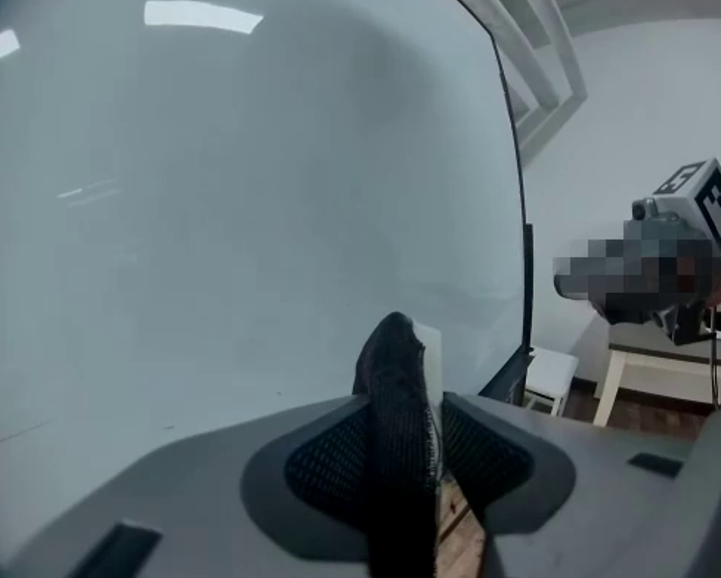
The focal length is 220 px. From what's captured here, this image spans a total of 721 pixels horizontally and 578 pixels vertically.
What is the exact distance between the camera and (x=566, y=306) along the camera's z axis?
1.11 meters

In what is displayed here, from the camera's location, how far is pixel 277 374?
0.16 metres

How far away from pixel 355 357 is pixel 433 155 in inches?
9.73

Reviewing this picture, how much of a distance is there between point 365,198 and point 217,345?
0.16 m

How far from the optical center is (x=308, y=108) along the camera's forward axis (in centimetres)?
15.4

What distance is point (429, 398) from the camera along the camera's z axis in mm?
91

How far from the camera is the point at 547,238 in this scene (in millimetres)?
1162

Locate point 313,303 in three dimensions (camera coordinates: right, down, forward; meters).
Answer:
(-0.036, 0.011, 0.175)

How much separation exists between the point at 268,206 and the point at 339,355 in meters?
0.13

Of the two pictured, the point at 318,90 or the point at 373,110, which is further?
the point at 373,110

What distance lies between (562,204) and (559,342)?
3.202ft

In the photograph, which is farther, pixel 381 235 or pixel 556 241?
pixel 556 241

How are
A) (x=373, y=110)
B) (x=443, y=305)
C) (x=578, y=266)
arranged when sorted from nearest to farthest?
(x=578, y=266) < (x=373, y=110) < (x=443, y=305)

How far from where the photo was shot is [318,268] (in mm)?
175

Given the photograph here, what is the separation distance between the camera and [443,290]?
267mm

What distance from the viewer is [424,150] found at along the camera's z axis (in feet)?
0.75

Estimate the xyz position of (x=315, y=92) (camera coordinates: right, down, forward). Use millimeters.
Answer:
(-45, -165, 155)

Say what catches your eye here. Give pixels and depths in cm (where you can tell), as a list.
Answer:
- eraser (401, 476)
- whiteboard (220, 207): 13.3 cm
